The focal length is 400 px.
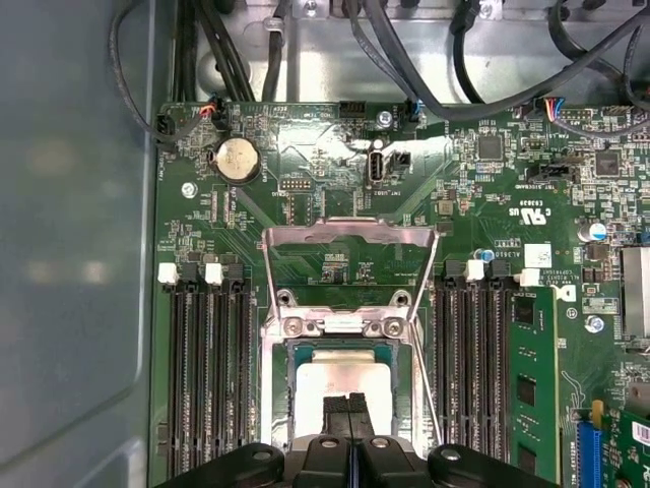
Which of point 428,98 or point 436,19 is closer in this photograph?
point 428,98

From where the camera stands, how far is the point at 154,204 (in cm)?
19.4

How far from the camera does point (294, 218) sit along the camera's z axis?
0.194 metres

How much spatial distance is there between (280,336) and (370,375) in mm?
44

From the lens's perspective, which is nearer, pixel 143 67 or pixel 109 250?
pixel 109 250

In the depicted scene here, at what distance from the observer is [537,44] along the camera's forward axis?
0.702ft

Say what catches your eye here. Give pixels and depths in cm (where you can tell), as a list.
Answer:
- cpu cover [350,232]
- green motherboard [325,153]: 19.6 cm

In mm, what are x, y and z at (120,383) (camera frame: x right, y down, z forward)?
(-84, 56, 166)

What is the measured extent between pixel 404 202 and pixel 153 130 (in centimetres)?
11.9

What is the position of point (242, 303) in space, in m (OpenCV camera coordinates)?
(-0.038, 0.026, 0.189)

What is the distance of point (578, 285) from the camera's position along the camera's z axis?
0.632 ft

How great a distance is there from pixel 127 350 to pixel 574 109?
0.784ft

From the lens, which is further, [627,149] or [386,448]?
[627,149]

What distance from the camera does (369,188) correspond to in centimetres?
19.5

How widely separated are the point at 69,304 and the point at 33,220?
0.032 m

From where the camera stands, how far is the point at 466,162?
0.643 feet

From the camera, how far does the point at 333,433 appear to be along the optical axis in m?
0.120

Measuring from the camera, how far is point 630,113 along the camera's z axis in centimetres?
19.8
